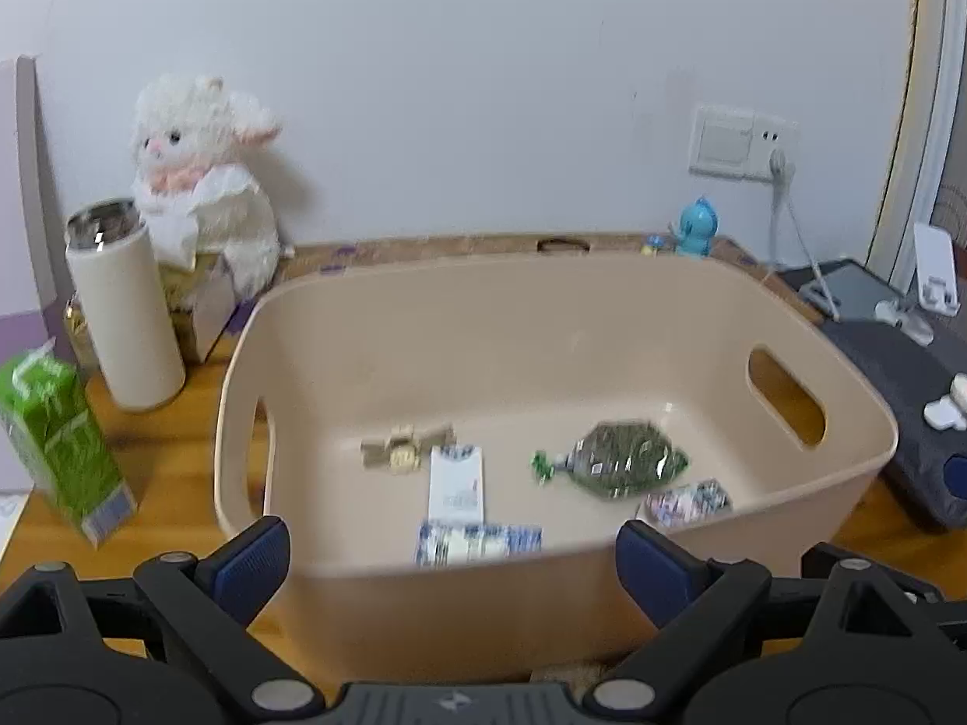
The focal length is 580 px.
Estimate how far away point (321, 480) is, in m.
0.348
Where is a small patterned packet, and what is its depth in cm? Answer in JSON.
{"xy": [687, 502], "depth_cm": 30.4}
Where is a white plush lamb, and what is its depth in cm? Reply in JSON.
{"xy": [205, 175], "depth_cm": 48.4}
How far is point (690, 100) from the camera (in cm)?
61.1
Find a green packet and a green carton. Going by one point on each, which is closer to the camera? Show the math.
Green packet: at (624, 459), depth ≈ 33.3 cm
Green carton: at (60, 439), depth ≈ 26.2 cm
Comparison: 26.2 < 33.3
Answer: green carton
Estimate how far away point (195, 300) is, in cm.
44.3
